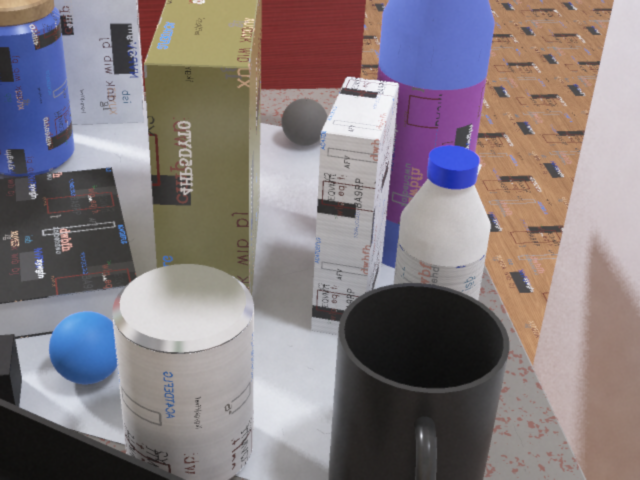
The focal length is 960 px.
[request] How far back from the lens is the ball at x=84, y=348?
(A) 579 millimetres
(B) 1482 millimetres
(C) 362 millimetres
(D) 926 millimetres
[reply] (A)
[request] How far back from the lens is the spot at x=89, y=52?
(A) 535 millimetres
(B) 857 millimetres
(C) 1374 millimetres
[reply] (B)
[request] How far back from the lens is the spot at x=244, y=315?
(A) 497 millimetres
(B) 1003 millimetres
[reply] (A)
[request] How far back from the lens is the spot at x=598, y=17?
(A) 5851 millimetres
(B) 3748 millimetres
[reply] (B)
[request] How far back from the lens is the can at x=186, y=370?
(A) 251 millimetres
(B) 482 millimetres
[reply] (B)
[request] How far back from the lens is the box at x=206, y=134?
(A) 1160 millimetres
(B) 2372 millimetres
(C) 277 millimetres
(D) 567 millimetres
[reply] (D)
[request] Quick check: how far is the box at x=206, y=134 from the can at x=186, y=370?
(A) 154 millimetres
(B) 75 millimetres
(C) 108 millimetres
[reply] (A)
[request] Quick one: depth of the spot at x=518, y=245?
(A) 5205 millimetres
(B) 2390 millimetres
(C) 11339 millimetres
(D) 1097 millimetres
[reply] (B)
